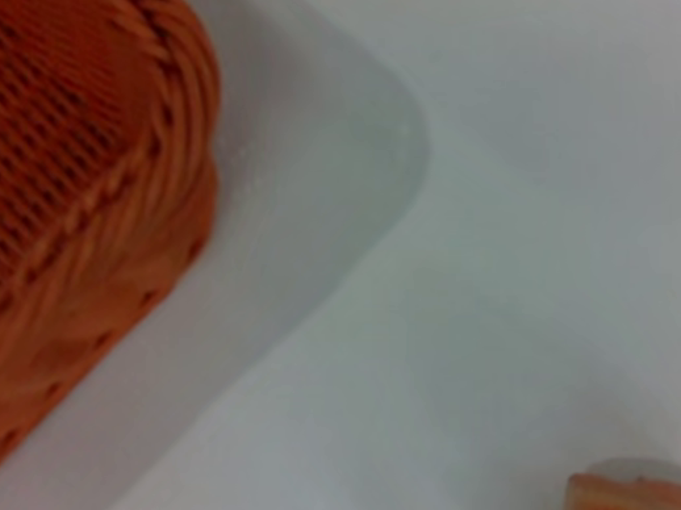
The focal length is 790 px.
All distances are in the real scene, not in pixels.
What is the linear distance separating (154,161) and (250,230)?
9.1 cm

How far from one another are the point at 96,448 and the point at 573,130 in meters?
0.179

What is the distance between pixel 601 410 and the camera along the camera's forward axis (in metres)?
0.226

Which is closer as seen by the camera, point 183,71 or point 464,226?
point 183,71

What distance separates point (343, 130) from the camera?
261 millimetres

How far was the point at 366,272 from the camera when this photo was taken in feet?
0.814

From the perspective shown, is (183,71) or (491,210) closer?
(183,71)

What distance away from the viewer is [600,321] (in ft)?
0.759

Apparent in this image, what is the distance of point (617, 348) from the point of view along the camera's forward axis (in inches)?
9.01

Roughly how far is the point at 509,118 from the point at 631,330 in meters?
0.075

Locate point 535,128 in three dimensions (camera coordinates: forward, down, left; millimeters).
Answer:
(248, -40, -61)

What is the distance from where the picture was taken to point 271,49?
0.903ft

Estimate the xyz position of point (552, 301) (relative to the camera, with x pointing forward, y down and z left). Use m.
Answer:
(0.235, 0.014, -0.063)

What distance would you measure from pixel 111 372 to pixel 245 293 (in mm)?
50

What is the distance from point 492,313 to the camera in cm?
23.8

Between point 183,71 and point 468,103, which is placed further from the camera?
point 468,103

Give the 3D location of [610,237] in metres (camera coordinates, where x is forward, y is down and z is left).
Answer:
(0.237, -0.005, -0.081)

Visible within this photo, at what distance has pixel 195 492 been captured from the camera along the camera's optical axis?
24.2 centimetres

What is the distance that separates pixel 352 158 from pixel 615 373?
105 millimetres

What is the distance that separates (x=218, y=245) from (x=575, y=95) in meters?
0.123

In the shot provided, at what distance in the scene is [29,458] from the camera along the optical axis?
0.257m
